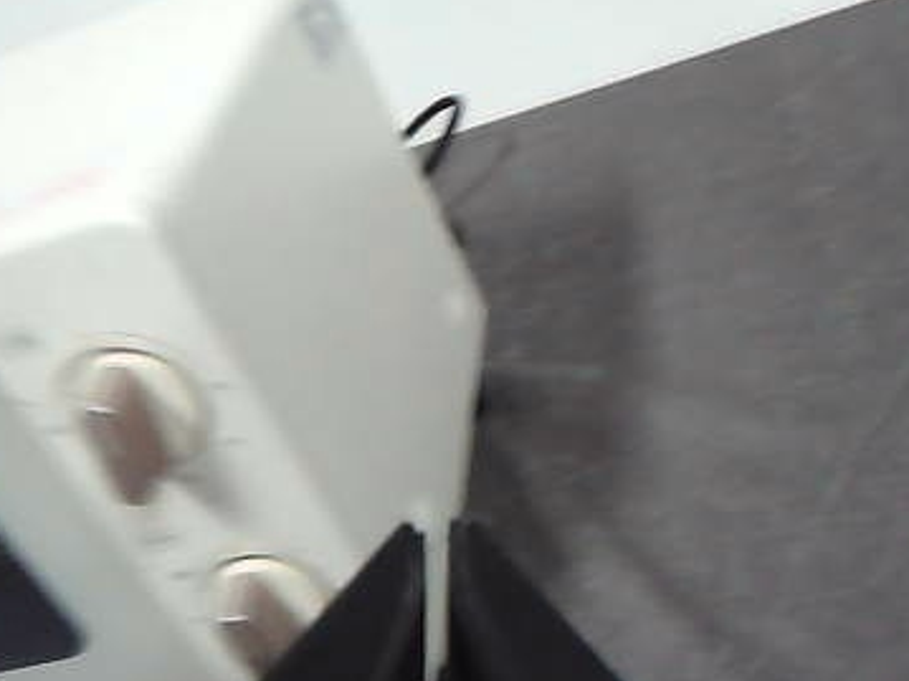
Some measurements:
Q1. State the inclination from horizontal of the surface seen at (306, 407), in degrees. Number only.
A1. 90

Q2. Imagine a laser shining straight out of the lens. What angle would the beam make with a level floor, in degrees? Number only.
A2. 31

